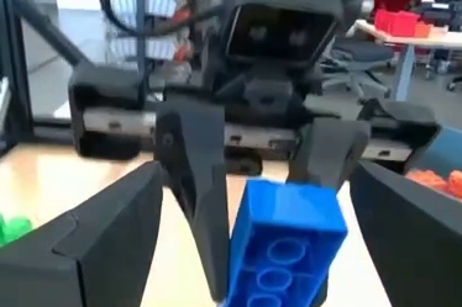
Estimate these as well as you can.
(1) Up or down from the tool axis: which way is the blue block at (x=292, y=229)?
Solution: down
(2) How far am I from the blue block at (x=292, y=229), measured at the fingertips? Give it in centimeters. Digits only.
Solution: 2.7
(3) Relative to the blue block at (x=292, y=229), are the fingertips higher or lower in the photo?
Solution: higher
